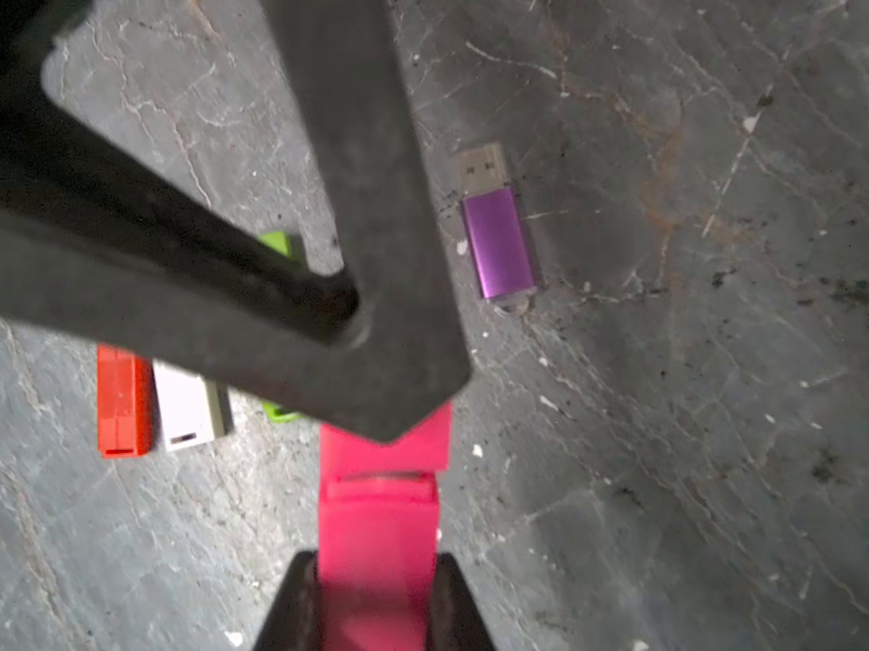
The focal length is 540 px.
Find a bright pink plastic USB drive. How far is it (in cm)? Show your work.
Position in the image: (374, 538)
Endpoints: (318, 539), (438, 541)
Size in pixels = sqrt((438 - 318)**2 + (541 - 539)**2) = 120 px
Real size ~ 1.9 cm
Depth = focal length * real size / size in pixels = 540 * 1.9 / 120 = 8.6 cm
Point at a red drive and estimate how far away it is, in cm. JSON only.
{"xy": [122, 401], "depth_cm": 18.3}
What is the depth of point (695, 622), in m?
0.153
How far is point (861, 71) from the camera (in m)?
0.164
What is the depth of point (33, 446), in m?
0.196
